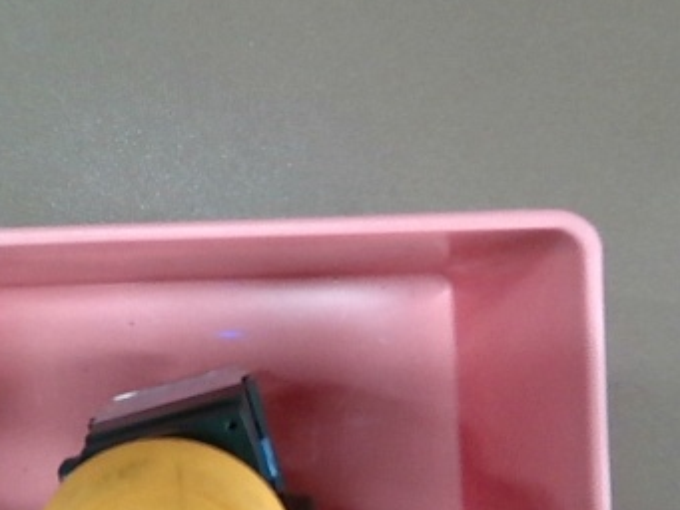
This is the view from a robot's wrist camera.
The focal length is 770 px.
Q: What's the z-distance of the point at <182, 194> from the camera? Use a full sentence.
A: From the viewpoint of this photo, the point at <182, 194> is 20.5 cm away.
Q: Work out how far the point at <186, 415> is from the camera's viewpoint. Use a full sentence.
A: The point at <186, 415> has a depth from the camera of 15.1 cm.
Q: Could you estimate how far the point at <6, 4> is from the camera? Use a full sentence.
A: The distance from the camera to the point at <6, 4> is 20.1 cm.
Q: The point at <557, 333> closer than the point at <40, 337>? Write 1 for yes and 0 for no.
A: 1
Q: what is distance of the point at <491, 361> to the camera
Use a full sentence.
A: The camera is separated from the point at <491, 361> by 19.0 cm.
Q: Range to the point at <467, 192>? Use a full sentence.
A: The point at <467, 192> has a depth from the camera of 21.4 cm.
